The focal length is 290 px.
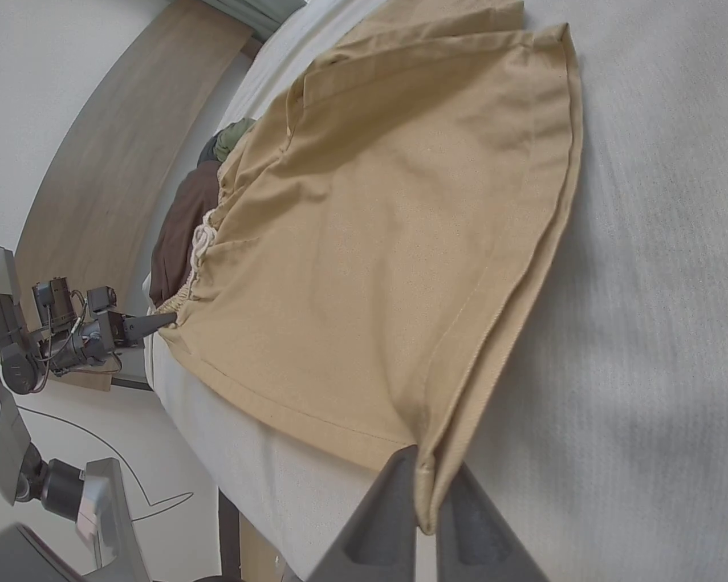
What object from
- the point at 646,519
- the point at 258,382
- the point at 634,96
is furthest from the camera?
the point at 258,382

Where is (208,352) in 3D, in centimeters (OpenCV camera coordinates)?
(-14.6, 5.6, 26.5)

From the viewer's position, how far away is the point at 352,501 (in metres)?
0.147

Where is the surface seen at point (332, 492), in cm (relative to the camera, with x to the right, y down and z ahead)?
(-2.3, 12.0, 15.9)

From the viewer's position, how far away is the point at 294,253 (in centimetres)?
24.3

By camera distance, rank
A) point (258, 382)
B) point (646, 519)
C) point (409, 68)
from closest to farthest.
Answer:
point (646, 519)
point (409, 68)
point (258, 382)

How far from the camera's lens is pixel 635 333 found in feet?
0.240

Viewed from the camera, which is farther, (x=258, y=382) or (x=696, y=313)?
(x=258, y=382)

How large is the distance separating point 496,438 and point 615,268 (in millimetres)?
81

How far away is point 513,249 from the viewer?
0.103 m

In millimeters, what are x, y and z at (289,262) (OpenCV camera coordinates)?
(-61, -23, 244)

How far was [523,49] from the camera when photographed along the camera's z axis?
0.126 metres

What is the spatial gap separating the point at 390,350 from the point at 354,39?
0.217m

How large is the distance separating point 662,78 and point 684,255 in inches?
3.60

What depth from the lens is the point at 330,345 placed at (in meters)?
0.182

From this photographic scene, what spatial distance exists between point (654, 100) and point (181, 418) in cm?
60.3

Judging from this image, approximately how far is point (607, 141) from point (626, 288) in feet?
0.223

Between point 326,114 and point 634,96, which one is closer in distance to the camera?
point 634,96

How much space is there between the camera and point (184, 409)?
408mm

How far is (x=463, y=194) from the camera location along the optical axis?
14.1 centimetres

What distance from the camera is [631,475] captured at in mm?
62

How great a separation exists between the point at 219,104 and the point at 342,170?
1200mm

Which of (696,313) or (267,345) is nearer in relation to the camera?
(696,313)
